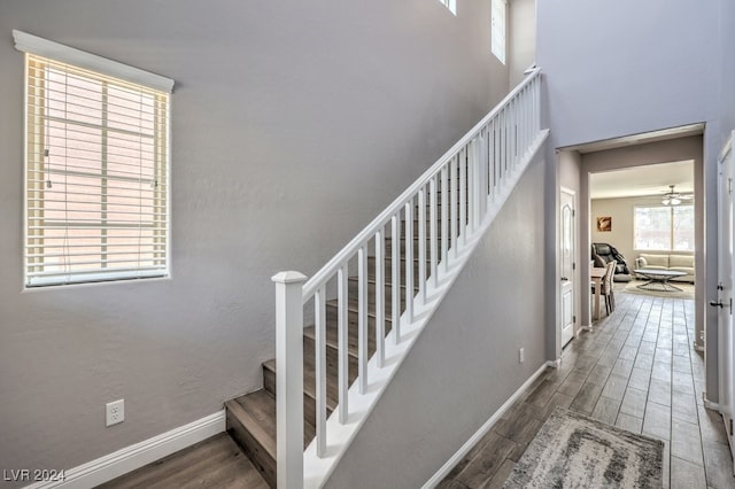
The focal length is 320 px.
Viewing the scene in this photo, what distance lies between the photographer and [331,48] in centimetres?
285

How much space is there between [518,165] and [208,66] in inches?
105

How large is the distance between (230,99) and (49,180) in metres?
1.12

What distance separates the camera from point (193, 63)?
6.75ft

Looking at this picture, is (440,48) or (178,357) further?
(440,48)

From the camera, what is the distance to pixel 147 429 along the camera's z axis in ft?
6.28

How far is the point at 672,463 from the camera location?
210 cm

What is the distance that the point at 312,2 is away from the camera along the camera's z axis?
269 cm

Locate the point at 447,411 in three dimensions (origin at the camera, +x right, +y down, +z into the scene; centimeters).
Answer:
(51, 106, 203)

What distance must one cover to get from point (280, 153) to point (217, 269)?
991 mm

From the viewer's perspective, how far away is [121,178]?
1855 millimetres

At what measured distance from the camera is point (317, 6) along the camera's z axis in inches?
107

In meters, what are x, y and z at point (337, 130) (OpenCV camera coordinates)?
(-0.27, -1.03, 2.88)

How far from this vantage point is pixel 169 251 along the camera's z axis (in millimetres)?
1989

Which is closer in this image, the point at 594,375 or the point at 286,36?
the point at 286,36

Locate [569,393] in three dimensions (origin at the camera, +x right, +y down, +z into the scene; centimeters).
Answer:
(189, 140, 300)

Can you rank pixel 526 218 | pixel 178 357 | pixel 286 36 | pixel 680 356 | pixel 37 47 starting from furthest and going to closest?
pixel 680 356 > pixel 526 218 > pixel 286 36 > pixel 178 357 > pixel 37 47

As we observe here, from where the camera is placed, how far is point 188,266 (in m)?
2.06

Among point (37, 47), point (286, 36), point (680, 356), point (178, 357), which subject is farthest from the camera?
point (680, 356)

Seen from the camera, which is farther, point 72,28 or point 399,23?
point 399,23

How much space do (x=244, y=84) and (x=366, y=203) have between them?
56.4 inches

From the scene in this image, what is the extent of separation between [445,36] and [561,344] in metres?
4.15

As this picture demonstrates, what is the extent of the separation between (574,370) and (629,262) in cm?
951
